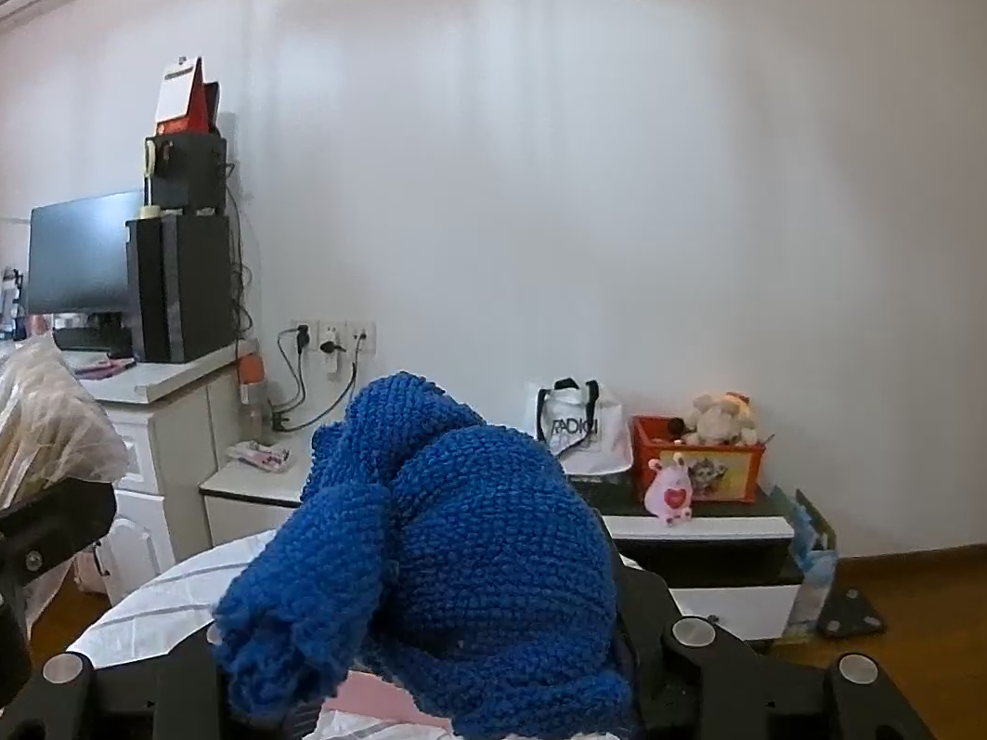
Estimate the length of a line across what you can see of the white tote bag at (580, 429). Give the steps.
Physical size: about 25.8 cm
Edges: (574, 379), (586, 475)
Apparent size = sqrt((586 - 574)^2 + (475 - 379)^2) = 97 px
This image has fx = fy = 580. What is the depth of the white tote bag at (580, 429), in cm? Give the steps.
Distance from the camera = focal length * physical size / apparent size = 580 * 25.8 / 97 = 154.3 cm
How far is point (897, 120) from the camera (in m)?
1.237
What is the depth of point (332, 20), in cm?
140.5
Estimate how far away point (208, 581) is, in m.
0.538
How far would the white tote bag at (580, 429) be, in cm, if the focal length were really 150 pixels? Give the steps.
Distance from the camera = focal length * physical size / apparent size = 150 * 25.8 / 97 = 39.9 cm
